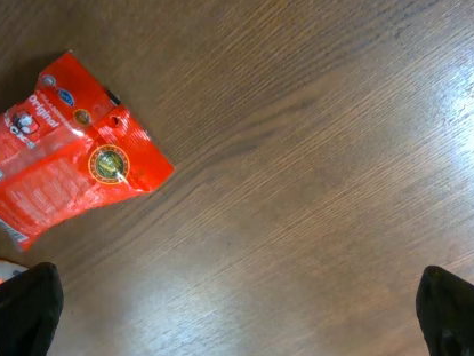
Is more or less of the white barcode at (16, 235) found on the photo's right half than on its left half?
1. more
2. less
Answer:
2.
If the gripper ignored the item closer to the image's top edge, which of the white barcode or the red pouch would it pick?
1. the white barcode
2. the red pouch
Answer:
1.
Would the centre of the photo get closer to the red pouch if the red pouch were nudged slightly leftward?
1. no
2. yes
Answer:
1.
